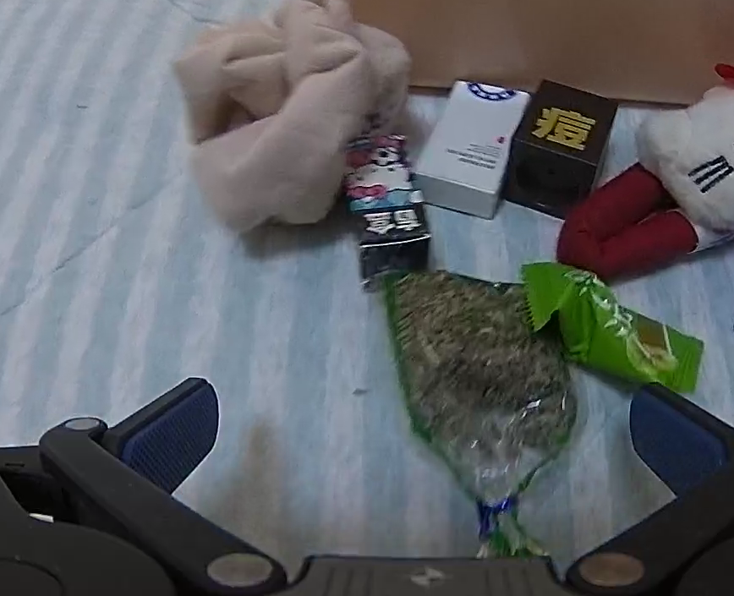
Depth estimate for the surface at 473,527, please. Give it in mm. 174
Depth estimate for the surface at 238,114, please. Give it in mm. 201
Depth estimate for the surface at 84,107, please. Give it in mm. 266
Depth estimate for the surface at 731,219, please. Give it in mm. 189
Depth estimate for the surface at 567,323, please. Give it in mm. 180
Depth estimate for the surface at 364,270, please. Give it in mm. 204
